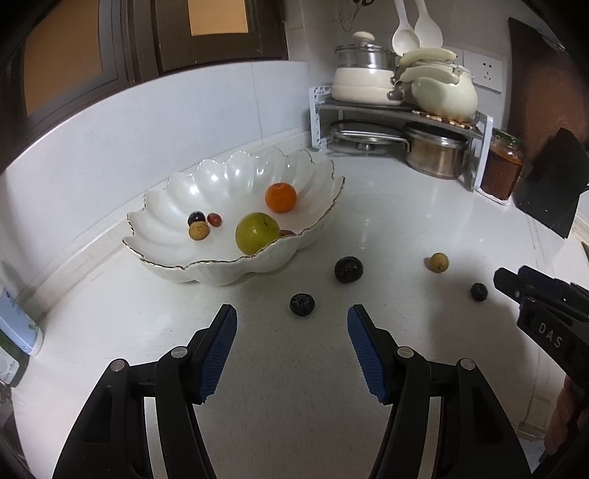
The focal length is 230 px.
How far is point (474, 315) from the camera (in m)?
0.170
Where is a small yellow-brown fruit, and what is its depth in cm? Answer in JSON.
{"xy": [199, 230], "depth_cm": 27.7}
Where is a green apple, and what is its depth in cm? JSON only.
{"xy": [256, 230], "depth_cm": 22.6}
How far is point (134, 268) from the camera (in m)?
0.273
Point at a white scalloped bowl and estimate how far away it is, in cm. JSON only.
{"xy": [230, 188], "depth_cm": 36.9}
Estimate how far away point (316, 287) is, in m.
0.226
